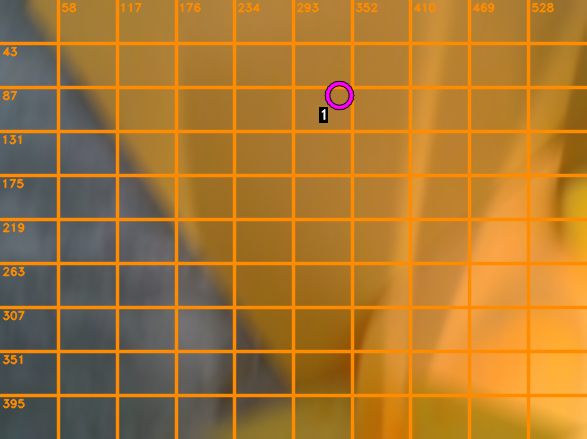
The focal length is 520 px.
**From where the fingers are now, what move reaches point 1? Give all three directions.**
0.7 cm to the left, 5.2 cm up, 2.0 cm forward.

